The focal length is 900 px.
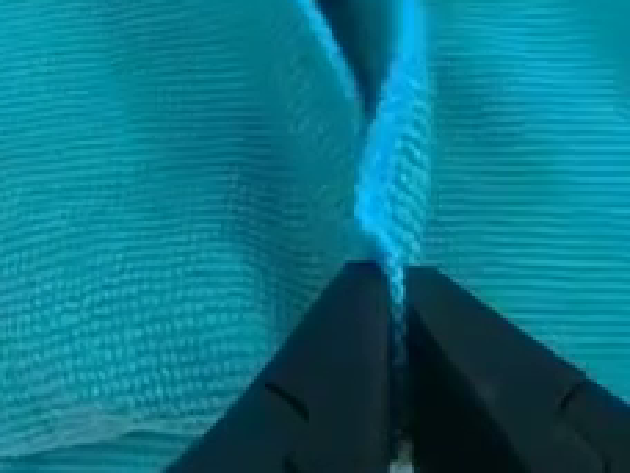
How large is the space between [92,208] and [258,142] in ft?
0.091

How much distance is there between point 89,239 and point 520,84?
0.080 meters

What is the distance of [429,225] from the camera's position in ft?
0.505

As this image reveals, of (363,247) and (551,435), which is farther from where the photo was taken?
(363,247)

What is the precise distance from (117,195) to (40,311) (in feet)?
0.067

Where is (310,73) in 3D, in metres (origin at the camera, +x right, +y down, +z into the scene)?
(-0.001, -0.023, 0.126)

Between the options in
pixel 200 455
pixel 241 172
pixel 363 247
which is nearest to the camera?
pixel 200 455

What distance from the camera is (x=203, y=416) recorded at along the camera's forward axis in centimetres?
12.3

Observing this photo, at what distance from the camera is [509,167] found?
6.07 inches

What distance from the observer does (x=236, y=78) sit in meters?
0.138

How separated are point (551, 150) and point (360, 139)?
0.052 meters

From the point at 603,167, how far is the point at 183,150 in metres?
0.071

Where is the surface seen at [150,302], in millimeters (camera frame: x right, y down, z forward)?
(-23, 9, 128)

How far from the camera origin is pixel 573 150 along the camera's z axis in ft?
0.503

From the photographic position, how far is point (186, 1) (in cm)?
14.8

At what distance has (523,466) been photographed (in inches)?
2.59

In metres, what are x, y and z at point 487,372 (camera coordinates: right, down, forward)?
(0.015, 0.012, 0.079)

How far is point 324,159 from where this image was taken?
12.3 cm

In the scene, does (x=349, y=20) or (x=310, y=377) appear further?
(x=349, y=20)

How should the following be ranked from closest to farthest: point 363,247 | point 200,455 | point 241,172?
1. point 200,455
2. point 363,247
3. point 241,172

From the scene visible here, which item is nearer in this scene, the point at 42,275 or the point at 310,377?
the point at 310,377

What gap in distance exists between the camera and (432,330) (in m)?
0.089
